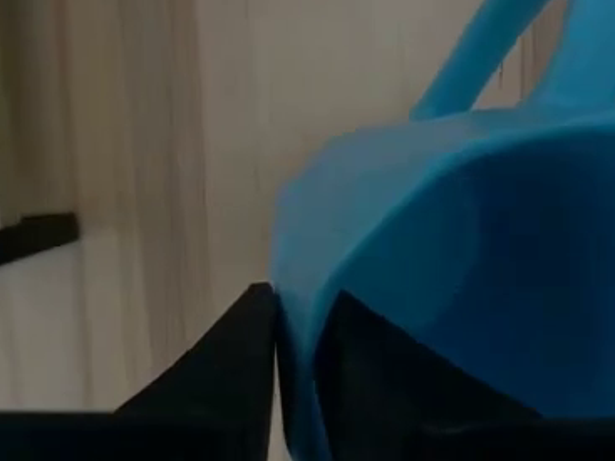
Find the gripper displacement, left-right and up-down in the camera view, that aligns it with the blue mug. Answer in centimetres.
6.6 right / 0.6 up
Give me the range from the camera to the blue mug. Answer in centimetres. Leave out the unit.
13.7
